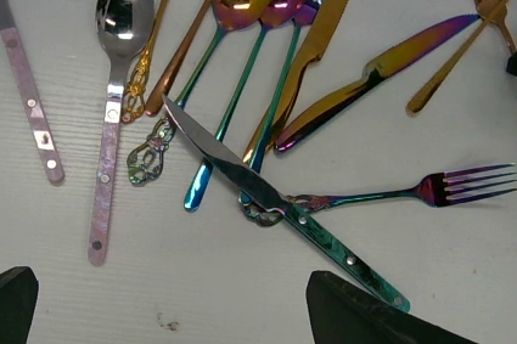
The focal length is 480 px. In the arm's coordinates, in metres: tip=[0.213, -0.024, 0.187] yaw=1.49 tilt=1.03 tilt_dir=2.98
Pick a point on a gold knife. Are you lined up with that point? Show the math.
Gold knife: pixel (335, 1)
Where the gripper would land if lowered vertically: (147, 287)
Error right in the picture ≈ 0.142 m
Error up in the picture ≈ 0.220 m
Picture right, in the arm's axes = (cos(yaw), sin(yaw)) = (cos(1.49), sin(1.49)) = (0.081, 0.997)
Picture up, in the arm's axes = (-sin(yaw), cos(yaw)) = (-0.997, 0.081)
Move = error right × picture right + error up × picture up = 0.142 × (0.081, 0.997) + 0.220 × (-0.997, 0.081) = (-0.208, 0.159) m
New position = tip + move = (0.213, -0.024) + (-0.208, 0.159) = (0.005, 0.135) m
Length of the move = √((-0.208)² + 0.159²) = 0.262 m
Lined up (within 0.02 m)? 0.262 ≥ 0.02, so no
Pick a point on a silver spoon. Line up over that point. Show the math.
Silver spoon: pixel (124, 7)
Where the gripper would land if lowered vertically: (147, 287)
Error right in the picture ≈ -0.020 m
Error up in the picture ≈ 0.189 m
Picture right, in the arm's axes = (cos(yaw), sin(yaw)) = (cos(1.49), sin(1.49)) = (0.081, 0.997)
Picture up, in the arm's axes = (-sin(yaw), cos(yaw)) = (-0.997, 0.081)
Move = error right × picture right + error up × picture up = -0.020 × (0.081, 0.997) + 0.189 × (-0.997, 0.081) = (-0.190, -0.005) m
New position = tip + move = (0.213, -0.024) + (-0.190, -0.005) = (0.023, -0.029) m
Length of the move = √((-0.190)² + (-0.005)²) = 0.190 m
Lined up already (within 0.02 m)? 0.190 ≥ 0.02, so no
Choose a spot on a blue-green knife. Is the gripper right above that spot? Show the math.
Blue-green knife: pixel (213, 150)
Where the gripper would land if lowered vertically: (147, 287)
Error right in the picture ≈ 0.045 m
Error up in the picture ≈ 0.097 m
Picture right, in the arm's axes = (cos(yaw), sin(yaw)) = (cos(1.49), sin(1.49)) = (0.081, 0.997)
Picture up, in the arm's axes = (-sin(yaw), cos(yaw)) = (-0.997, 0.081)
Move = error right × picture right + error up × picture up = 0.045 × (0.081, 0.997) + 0.097 × (-0.997, 0.081) = (-0.093, 0.053) m
New position = tip + move = (0.213, -0.024) + (-0.093, 0.053) = (0.120, 0.029) m
Length of the move = √((-0.093)² + 0.053²) = 0.107 m
Lined up (within 0.02 m)? 0.107 ≥ 0.02, so no
